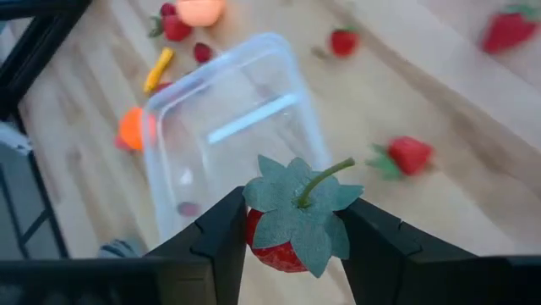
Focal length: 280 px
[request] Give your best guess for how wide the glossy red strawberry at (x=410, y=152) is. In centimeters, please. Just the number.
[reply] 3.4
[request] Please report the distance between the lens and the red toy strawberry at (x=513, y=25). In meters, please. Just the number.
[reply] 0.196
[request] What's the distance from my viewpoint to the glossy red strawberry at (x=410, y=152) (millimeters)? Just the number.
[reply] 215
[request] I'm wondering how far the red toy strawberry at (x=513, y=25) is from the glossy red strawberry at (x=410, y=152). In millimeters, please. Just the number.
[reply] 113
